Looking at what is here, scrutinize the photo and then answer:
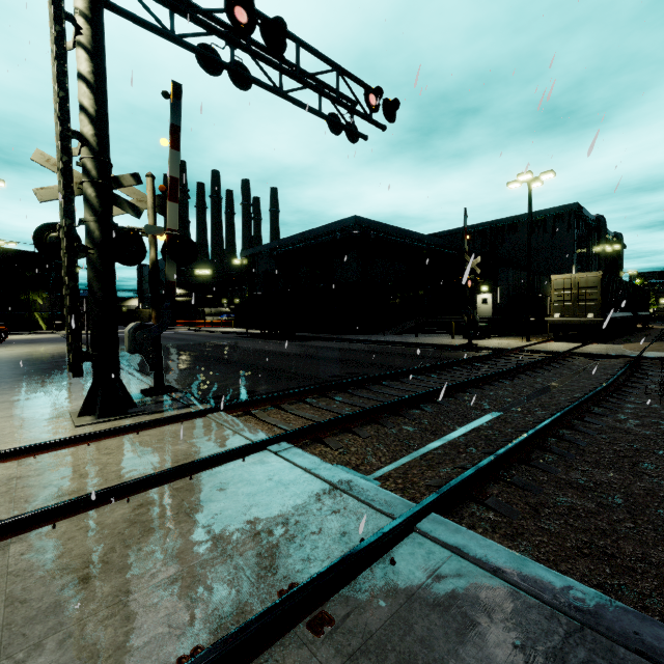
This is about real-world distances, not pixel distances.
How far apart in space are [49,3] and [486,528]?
33.2 ft

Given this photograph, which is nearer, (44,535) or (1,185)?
(44,535)

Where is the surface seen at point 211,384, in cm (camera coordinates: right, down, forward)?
(-374, 162, 1027)

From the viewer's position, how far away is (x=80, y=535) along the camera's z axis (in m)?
2.79

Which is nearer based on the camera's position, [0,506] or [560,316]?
[0,506]

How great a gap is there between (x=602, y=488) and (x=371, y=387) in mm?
5455

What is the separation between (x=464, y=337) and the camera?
76.3 feet

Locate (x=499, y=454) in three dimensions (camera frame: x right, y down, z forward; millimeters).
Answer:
(2006, 1472, 3975)

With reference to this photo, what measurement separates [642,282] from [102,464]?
91.5 m

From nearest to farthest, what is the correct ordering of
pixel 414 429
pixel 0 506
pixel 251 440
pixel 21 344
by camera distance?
pixel 0 506 < pixel 251 440 < pixel 414 429 < pixel 21 344

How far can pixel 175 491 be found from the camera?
137 inches

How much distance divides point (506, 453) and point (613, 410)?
14.0 ft

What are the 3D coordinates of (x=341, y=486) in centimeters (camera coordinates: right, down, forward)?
(10, 162, 349)

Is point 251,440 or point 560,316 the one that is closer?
point 251,440

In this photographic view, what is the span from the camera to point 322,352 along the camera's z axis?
740 inches

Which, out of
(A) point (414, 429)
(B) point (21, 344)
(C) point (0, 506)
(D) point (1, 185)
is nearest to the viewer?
(C) point (0, 506)

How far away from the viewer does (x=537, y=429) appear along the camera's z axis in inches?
192

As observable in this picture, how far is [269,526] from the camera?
2.87 metres

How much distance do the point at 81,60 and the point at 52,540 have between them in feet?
23.9

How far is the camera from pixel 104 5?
6277 mm

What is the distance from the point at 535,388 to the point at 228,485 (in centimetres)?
864

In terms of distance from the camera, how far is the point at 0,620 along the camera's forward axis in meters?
2.01

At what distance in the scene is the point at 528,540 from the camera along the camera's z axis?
2.81 m
